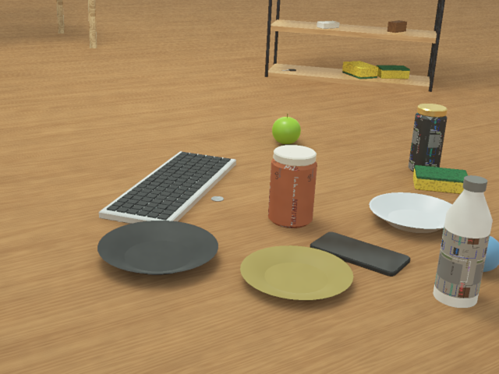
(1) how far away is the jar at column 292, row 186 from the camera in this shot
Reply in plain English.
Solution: Close to 1.13m.
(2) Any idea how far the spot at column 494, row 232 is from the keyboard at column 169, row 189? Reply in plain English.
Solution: I'd say 0.59m.
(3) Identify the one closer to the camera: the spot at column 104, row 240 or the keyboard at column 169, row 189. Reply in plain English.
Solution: The spot at column 104, row 240, by the look of it.
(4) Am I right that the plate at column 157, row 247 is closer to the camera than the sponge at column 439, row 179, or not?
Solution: Yes.
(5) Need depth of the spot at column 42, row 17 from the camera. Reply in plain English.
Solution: Roughly 3.37m from the viewpoint.
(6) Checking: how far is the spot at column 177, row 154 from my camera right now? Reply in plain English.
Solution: The depth is 1.46m.
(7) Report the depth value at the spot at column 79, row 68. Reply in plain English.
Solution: Roughly 2.29m.
